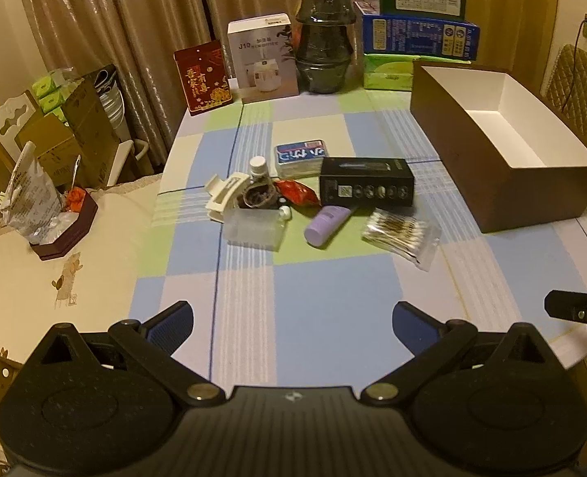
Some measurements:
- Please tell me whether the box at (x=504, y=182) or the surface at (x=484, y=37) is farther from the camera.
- The surface at (x=484, y=37).
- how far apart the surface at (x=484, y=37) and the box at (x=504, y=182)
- 30.0 inches.
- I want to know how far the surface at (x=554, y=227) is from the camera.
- 14.0 inches.
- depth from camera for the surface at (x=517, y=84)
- 18.0 inches.
